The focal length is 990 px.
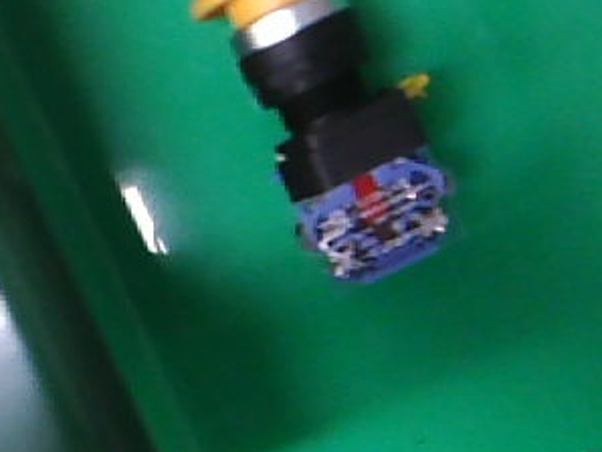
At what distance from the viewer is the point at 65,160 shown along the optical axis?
9.94 inches

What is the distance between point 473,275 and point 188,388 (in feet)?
0.259

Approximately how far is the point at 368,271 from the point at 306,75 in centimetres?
4.7

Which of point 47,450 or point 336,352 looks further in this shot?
point 336,352

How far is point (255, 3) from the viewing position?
225 mm

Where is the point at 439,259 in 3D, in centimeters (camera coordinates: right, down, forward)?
(3.5, 0.9, 25.8)

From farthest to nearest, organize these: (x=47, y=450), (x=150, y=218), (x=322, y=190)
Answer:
(x=150, y=218) > (x=322, y=190) > (x=47, y=450)

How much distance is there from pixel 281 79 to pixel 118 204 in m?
0.057

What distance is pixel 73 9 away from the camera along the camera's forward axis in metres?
0.253

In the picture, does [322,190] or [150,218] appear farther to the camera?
[150,218]

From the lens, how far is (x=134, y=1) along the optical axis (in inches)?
9.99

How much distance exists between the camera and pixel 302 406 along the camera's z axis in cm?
25.7

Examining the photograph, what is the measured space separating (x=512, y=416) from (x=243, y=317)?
0.243 feet

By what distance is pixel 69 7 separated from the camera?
253 millimetres

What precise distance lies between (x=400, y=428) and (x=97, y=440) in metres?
0.094

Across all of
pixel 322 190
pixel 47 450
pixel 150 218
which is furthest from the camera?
pixel 150 218

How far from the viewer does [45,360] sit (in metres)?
0.191

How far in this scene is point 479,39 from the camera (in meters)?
0.257

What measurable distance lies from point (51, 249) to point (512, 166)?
122mm

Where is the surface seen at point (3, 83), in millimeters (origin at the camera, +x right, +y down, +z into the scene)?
(-66, -31, 219)

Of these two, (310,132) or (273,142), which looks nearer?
(310,132)

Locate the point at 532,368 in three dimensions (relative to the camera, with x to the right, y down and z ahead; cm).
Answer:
(5.9, 3.7, 25.9)

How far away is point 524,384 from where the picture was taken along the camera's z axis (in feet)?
0.850
